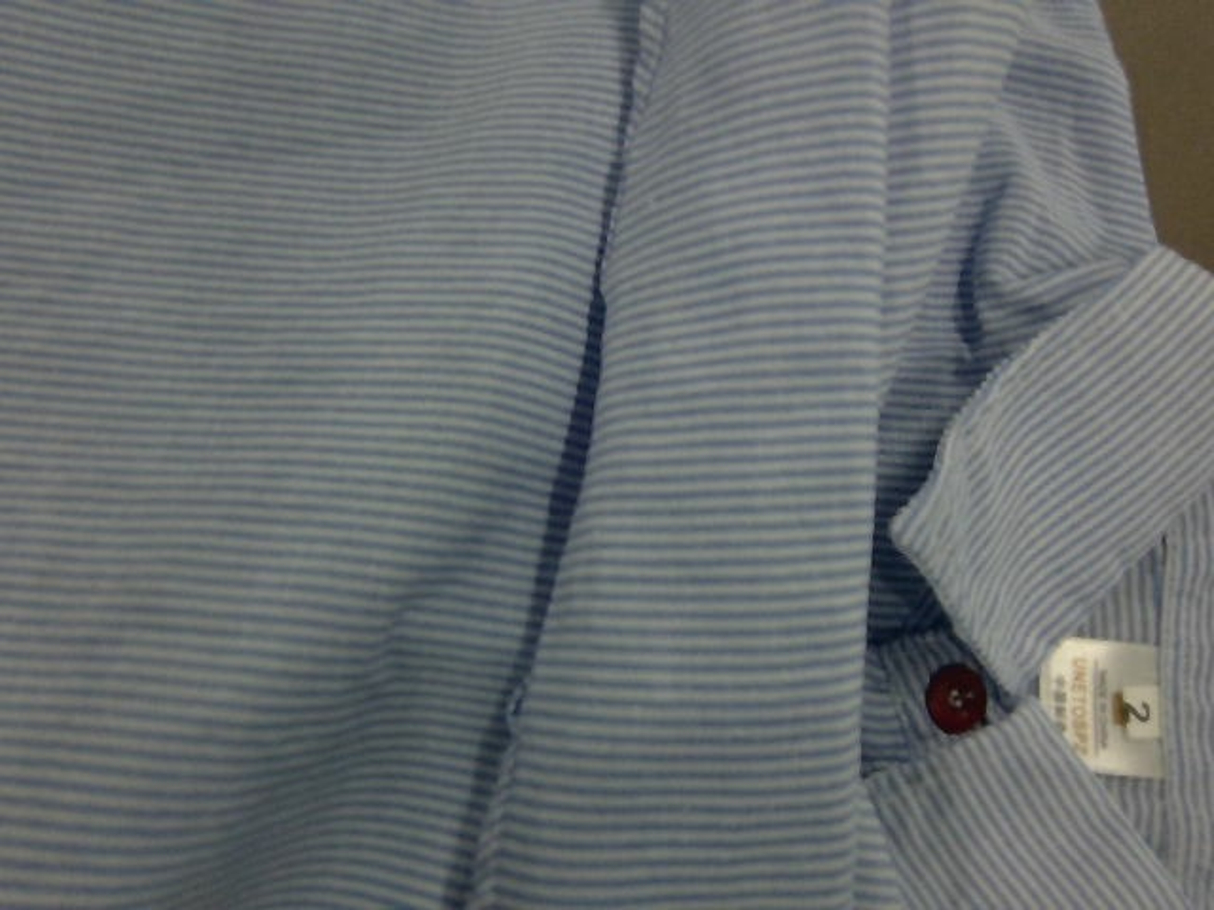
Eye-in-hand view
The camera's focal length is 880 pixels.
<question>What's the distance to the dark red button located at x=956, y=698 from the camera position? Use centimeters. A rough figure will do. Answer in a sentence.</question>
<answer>The camera is separated from the dark red button located at x=956, y=698 by 16 cm.</answer>
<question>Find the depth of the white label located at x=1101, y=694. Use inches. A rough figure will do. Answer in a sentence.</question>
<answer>The white label located at x=1101, y=694 lies at roughly 7 in from the camera.</answer>
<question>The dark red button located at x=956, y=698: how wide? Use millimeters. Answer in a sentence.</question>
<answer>The true width of the dark red button located at x=956, y=698 is 12 mm.</answer>
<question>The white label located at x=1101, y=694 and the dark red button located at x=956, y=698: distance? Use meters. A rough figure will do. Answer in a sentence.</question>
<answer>The actual distance between the white label located at x=1101, y=694 and the dark red button located at x=956, y=698 is close to 0.03 m.</answer>
